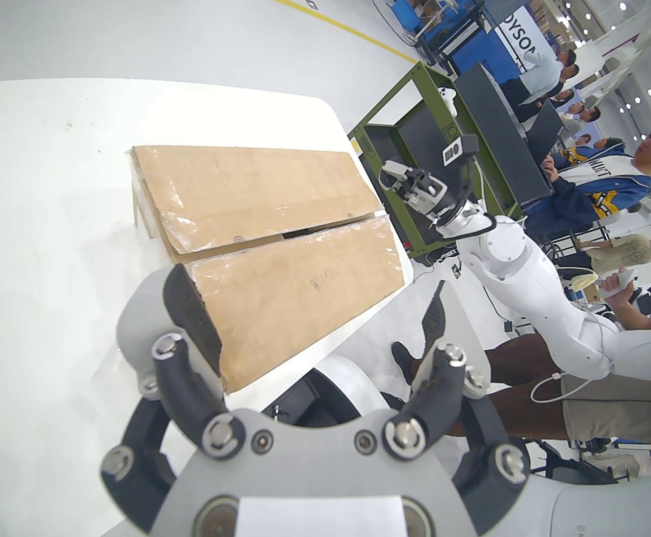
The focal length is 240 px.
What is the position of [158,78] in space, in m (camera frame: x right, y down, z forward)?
(-0.758, -0.940, 1.105)

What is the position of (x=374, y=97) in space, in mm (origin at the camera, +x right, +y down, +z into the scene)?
(614, -1815, 2460)

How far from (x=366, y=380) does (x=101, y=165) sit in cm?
89.4

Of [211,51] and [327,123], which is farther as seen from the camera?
[211,51]

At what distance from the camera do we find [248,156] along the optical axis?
11.25 inches

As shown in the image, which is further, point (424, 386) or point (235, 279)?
point (235, 279)

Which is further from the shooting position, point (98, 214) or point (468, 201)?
point (468, 201)

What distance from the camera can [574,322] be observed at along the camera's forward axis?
0.42 meters

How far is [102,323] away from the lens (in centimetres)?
28.7

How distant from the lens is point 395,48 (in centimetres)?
341.1

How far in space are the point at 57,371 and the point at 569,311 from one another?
79.0 centimetres

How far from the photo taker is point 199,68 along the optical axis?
1.27 metres

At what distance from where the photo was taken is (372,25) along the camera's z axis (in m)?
3.13

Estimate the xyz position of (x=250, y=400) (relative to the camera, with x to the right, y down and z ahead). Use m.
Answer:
(-0.097, 0.195, 0.361)

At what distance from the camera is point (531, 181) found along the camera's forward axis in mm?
1132

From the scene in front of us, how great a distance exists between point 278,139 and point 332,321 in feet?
1.52

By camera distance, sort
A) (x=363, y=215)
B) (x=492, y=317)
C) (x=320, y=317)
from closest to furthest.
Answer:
(x=320, y=317), (x=363, y=215), (x=492, y=317)

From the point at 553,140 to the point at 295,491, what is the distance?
5.551 ft

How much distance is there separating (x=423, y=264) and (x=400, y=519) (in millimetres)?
2021

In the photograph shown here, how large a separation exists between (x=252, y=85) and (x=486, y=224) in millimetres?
1668

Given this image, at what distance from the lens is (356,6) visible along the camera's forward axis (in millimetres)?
3045

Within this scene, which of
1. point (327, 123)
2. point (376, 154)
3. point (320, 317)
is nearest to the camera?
point (320, 317)

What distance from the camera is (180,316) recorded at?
0.292ft
